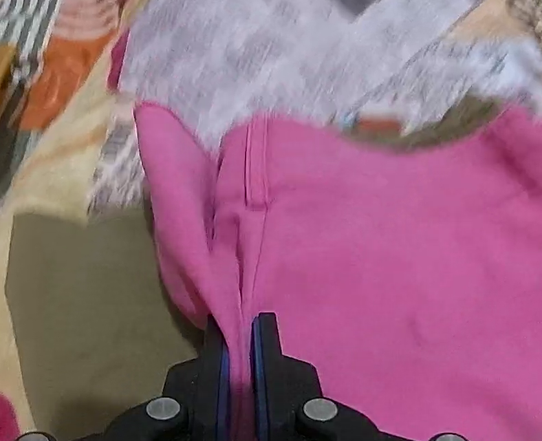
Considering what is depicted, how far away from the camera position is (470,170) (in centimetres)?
19.3

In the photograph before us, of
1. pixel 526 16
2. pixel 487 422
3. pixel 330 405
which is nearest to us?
pixel 330 405

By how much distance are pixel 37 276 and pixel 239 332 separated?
9.6cm

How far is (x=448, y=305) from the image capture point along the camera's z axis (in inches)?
5.84

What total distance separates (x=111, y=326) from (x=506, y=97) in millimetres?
310

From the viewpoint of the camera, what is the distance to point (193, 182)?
0.489 feet

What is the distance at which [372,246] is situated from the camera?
0.155 m

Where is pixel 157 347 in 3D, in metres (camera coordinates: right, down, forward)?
(-0.043, 0.049, 0.154)

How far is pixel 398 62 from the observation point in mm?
288

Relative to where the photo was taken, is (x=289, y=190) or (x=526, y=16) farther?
(x=526, y=16)

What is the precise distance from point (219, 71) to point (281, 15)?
71 mm

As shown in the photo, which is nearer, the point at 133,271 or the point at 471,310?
the point at 471,310

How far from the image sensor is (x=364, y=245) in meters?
0.154

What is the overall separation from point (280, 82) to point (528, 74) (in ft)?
0.693

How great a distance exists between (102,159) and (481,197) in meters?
0.216

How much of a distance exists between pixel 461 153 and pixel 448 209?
4.5cm

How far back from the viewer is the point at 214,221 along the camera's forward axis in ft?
0.491

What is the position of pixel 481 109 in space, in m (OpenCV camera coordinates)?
(0.131, -0.068, 0.232)

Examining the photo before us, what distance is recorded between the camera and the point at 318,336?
0.133 meters

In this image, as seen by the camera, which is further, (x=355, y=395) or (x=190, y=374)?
(x=355, y=395)

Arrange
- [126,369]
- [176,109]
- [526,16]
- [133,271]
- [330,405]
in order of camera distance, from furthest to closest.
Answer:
[526,16] > [176,109] > [133,271] > [126,369] > [330,405]

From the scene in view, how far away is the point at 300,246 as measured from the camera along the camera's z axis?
14.8cm

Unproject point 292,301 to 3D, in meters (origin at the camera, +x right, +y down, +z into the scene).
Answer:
(0.007, 0.027, 0.137)
